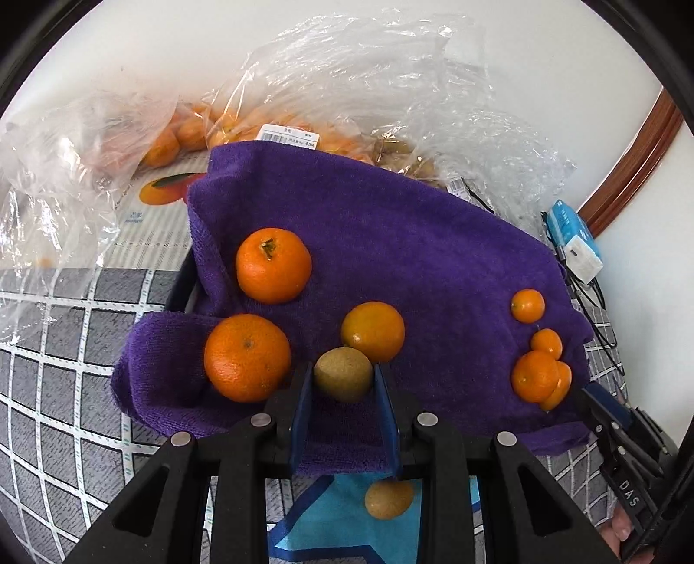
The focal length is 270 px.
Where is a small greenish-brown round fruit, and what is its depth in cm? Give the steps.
Position in the image: (343, 371)
Opposite edges: (319, 358), (370, 388)
Apparent span = sqrt((370 - 319)**2 + (388 - 358)**2) = 59 px
Actual span ~ 2.5 cm
Distance from the camera = focal length * actual span / apparent span = 270 * 2.5 / 59 = 11.4 cm
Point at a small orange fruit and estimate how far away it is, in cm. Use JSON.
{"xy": [247, 349], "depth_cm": 10.5}
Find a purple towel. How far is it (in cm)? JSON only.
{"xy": [381, 235], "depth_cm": 20.5}
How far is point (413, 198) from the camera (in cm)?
20.9
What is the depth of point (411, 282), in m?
0.188
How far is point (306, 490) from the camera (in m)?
0.109
